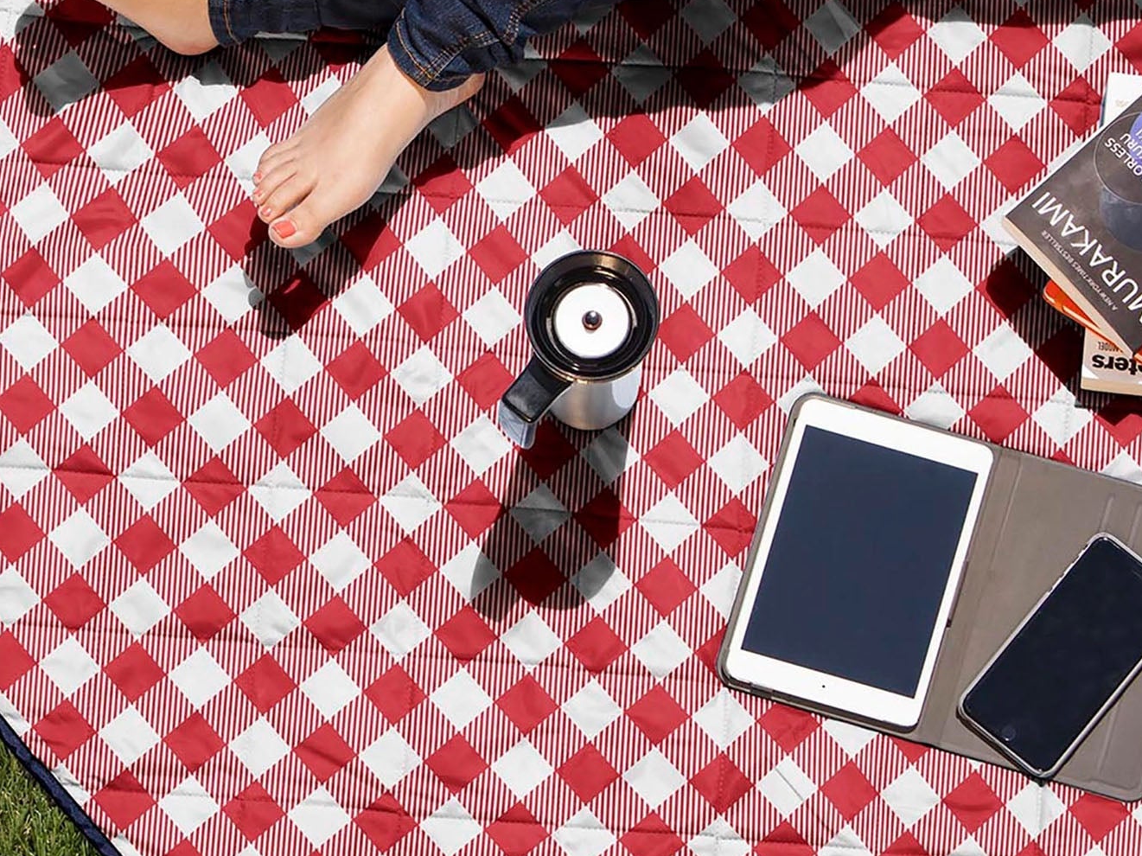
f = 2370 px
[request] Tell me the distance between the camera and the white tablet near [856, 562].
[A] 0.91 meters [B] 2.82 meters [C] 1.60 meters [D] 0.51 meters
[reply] C
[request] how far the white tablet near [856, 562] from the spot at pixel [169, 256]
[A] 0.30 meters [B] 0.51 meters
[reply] B
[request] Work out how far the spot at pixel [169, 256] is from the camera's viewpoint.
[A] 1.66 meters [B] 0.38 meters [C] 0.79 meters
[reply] A
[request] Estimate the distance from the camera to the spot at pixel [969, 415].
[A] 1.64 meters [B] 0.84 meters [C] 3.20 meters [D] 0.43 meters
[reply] A
